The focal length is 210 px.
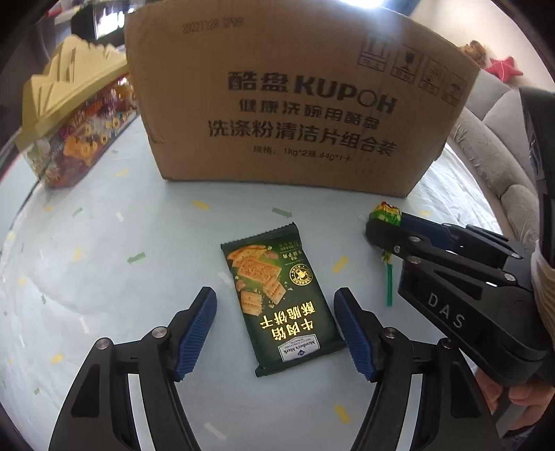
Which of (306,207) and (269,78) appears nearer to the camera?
(269,78)

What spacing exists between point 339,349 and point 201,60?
0.588ft

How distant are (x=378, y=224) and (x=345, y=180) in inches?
2.01

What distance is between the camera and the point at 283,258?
127mm

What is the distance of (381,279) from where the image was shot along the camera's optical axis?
133 millimetres

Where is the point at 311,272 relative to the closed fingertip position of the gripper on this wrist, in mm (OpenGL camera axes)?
(22, 14, 7)

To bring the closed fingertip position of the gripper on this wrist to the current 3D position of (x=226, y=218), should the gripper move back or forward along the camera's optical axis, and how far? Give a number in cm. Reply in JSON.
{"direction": "forward", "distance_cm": 2.0}

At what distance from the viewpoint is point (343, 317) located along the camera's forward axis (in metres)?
0.098

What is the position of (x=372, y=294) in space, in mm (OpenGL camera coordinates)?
(64, -39, -126)

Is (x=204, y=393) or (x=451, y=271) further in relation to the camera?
(x=204, y=393)

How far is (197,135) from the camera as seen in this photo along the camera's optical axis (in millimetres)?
127

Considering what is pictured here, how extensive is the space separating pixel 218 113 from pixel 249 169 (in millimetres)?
52

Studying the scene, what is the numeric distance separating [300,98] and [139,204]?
0.487 feet

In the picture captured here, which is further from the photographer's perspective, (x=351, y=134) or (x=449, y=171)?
(x=449, y=171)

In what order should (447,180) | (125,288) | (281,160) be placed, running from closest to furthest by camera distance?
(125,288) < (281,160) < (447,180)

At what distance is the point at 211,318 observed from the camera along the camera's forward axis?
0.106 metres

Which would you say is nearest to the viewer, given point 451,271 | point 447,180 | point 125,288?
point 451,271

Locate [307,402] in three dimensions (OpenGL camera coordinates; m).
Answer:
(0.018, -0.091, -0.090)

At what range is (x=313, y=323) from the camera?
0.354 ft

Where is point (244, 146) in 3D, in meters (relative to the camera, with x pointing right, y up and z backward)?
(-0.021, 0.062, -0.137)

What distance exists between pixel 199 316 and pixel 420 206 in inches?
8.27

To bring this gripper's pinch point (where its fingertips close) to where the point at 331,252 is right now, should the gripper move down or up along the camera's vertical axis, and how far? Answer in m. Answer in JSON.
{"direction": "up", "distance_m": 0.023}

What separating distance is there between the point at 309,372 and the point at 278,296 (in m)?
0.048

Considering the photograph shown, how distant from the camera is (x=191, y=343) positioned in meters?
0.077

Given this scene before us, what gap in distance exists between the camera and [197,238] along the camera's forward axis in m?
0.141

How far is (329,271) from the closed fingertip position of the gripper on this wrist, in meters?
0.038

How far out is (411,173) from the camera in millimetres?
148
